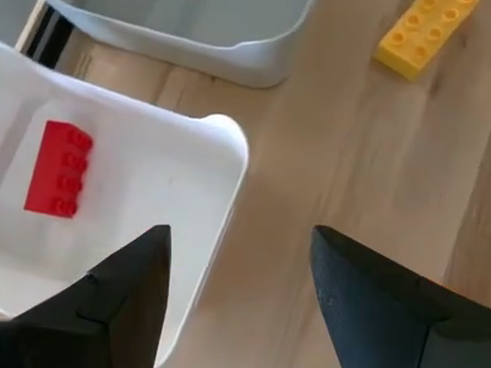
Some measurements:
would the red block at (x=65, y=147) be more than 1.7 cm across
yes

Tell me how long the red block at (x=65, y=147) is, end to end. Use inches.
I'd guess 2.5 in.

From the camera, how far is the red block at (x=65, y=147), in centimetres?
Depth: 26.9 cm.

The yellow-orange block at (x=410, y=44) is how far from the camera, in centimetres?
25.5 cm, roughly.

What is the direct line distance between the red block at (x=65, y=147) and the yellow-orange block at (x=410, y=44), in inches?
Around 9.4 in, point to point.

